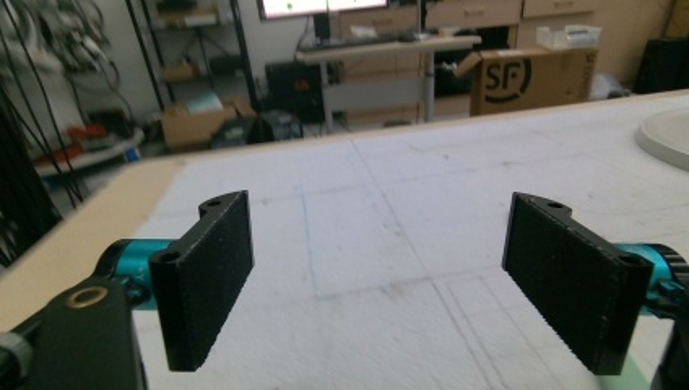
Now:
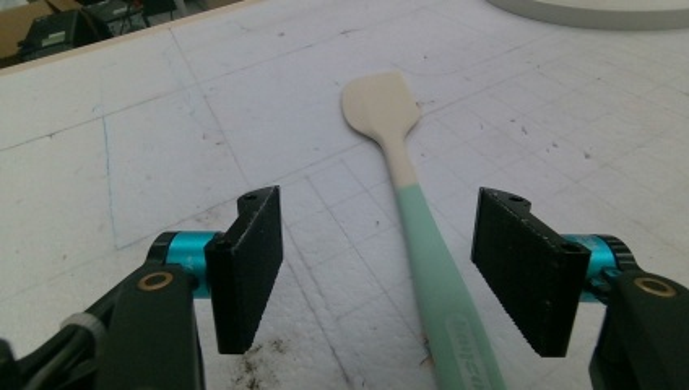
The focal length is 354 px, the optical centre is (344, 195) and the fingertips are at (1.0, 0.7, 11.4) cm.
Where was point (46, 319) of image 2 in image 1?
[263, 337]
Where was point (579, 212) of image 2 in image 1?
out of view
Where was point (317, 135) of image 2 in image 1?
[488, 245]
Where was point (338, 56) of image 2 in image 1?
[501, 182]
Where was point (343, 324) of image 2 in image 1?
out of view
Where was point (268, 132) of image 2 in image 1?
[442, 233]
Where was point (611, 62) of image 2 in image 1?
out of view
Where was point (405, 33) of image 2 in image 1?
[566, 172]
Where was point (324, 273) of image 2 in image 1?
[506, 366]
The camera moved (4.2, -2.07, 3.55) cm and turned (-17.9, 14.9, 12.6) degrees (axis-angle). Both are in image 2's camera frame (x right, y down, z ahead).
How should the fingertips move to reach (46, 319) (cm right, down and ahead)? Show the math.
In image 1: (263, 337)
Lens distortion: small
Corrected for the turn = (263, 337) rotated by (17.9, -14.9, -12.6) degrees = (192, 250)
Parallax in x = 192 - 46 = 146 px
Pixels from centre = 192 - 344 = -152 px
Depth = (focal length * move right - pixels from centre * move ahead) / parallax = (354 * 4.2 - (-152) * 3.55) / 146 = (1486.8 - (-539.6)) / 146 = 2026.4 / 146 = 13.9 cm
Right of the camera: about -11.9 cm
Down from the camera: about 4.9 cm
From the fingertips = (right, down, depth) - fingertips = (-11.9, 4.9, 13.9) - (1.0, 0.7, 11.4) = (-12.9, 4.2, 2.5) cm
Would the fingertips close on that exact spot? no
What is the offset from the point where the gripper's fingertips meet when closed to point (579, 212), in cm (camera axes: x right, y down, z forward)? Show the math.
In image 1: out of view, so can't triangulate
Depth: about 14.3 cm
Right of the camera = (x - centre x) * depth / focal length = (579 - 344) * 14.3 / 354 = 9.5 cm
Down from the camera = (y - centre y) * depth / focal length = (212 - 195) * 14.3 / 354 = 0.7 cm
From the fingertips = (right, down, depth) - fingertips = (9.5, 0.7, 14.3) - (1.0, 0.7, 11.4) = (8.5, 0.0, 2.9) cm
Would the fingertips close on that exact spot? no
